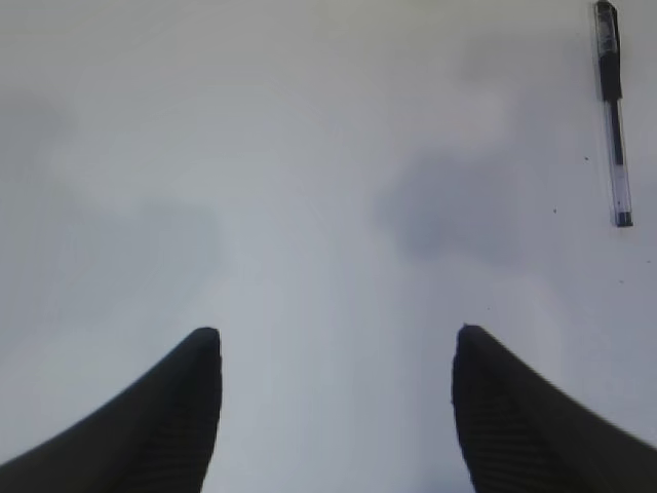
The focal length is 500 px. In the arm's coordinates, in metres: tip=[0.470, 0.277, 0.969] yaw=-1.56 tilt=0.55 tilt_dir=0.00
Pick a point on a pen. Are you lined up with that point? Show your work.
Pen: pixel (612, 79)
Spot straight below the gripper: (330, 339)
Offset right in the image ~ 0.180 m
Offset up in the image ~ 0.167 m
Image right, in the arm's axes = (cos(yaw), sin(yaw)) = (cos(-1.56), sin(-1.56)) = (0.011, -1.000)
Image up, in the arm's axes = (-sin(yaw), cos(yaw)) = (1.000, 0.011)
Move = offset right * image right + offset up * image up = 0.180 * (0.011, -1.000) + 0.167 * (1.000, 0.011) = (0.169, -0.178) m
Goal = tip + move = (0.470, 0.277) + (0.169, -0.178) = (0.639, 0.099) m
Length of the move = sqrt(0.169**2 + (-0.178)**2) = 0.245 m
Lined up (within 0.02 m)? 0.245 >= 0.02, so no
